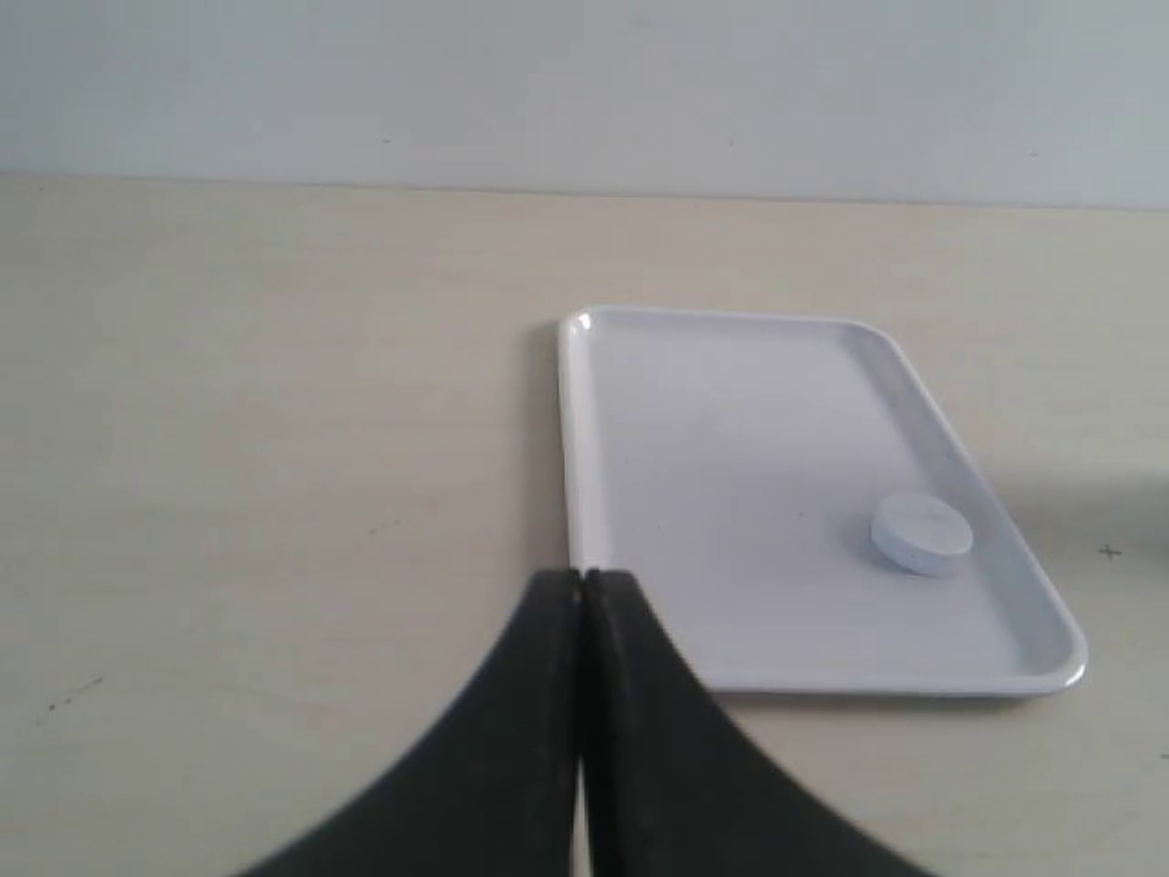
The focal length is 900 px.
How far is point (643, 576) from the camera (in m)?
0.351
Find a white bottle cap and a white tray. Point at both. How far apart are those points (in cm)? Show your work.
White bottle cap: at (923, 534), depth ≈ 37.0 cm
White tray: at (737, 446), depth ≈ 42.5 cm
Offset across the image ≈ 7.4 cm
Depth offset = 42.5 − 37.0 = 5.5 cm
Distance = √(offset across the image² + depth offset²) = √(7.4² + 5.5²) = 9.2 cm
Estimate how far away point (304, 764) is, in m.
0.276
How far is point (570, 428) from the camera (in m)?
0.415
